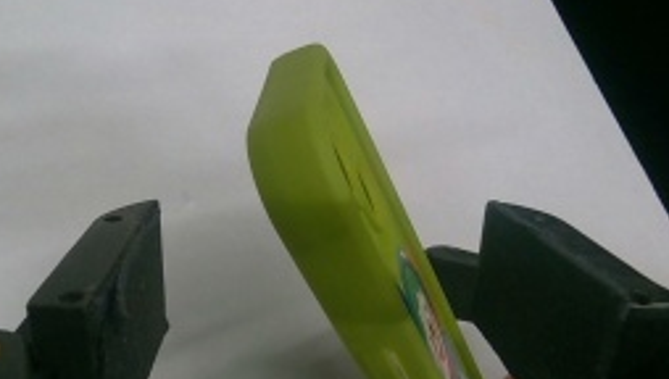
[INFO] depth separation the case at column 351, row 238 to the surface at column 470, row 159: 0.238m
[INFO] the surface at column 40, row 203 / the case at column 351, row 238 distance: 0.120m
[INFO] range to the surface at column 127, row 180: 0.197m
